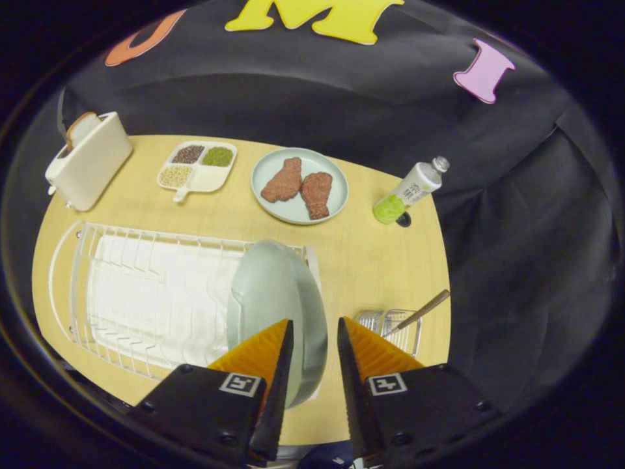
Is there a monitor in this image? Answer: No
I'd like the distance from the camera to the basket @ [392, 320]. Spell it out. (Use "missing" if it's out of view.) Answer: Thirty-one centimetres
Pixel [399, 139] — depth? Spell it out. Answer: Fifty-three centimetres
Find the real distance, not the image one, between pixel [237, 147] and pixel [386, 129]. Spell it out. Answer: Forty-one centimetres
